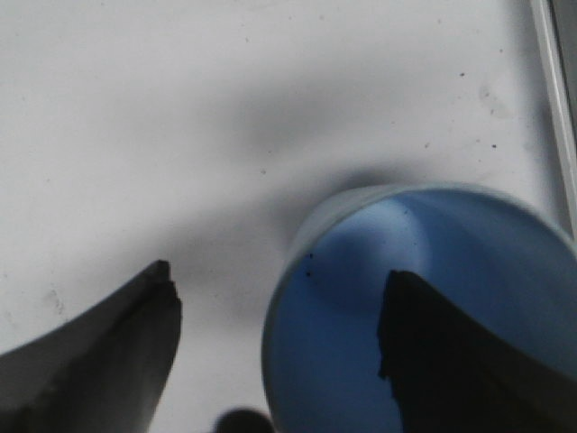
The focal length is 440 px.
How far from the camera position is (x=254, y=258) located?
176mm

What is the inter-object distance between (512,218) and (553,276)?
0.021 meters

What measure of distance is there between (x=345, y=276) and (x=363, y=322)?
19 mm

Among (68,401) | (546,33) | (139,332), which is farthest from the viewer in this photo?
(546,33)

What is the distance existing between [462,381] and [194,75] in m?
0.136

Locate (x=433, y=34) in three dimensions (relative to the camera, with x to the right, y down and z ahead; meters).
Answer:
(0.055, -0.062, 0.170)

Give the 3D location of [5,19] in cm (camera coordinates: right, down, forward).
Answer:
(-10.4, -6.5, 16.4)

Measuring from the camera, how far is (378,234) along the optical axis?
0.580 ft

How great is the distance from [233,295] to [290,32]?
10.5 centimetres

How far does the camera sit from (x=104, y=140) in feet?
0.555

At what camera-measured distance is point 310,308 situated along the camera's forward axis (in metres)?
0.172

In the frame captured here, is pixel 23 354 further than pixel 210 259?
No

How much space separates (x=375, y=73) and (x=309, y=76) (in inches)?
1.00

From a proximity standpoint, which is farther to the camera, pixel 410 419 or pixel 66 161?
pixel 66 161

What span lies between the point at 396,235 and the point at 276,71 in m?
0.080

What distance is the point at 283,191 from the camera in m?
0.174

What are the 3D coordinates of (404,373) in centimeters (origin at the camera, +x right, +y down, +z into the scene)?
(2.6, 4.0, 10.0)

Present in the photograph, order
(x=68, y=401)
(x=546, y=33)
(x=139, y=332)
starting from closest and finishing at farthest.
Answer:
(x=68, y=401) < (x=139, y=332) < (x=546, y=33)

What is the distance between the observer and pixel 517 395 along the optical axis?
65 millimetres

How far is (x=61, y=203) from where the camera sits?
171 mm

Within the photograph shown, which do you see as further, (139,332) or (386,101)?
(386,101)

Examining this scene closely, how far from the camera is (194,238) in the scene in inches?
6.87

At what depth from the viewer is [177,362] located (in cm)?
17.9
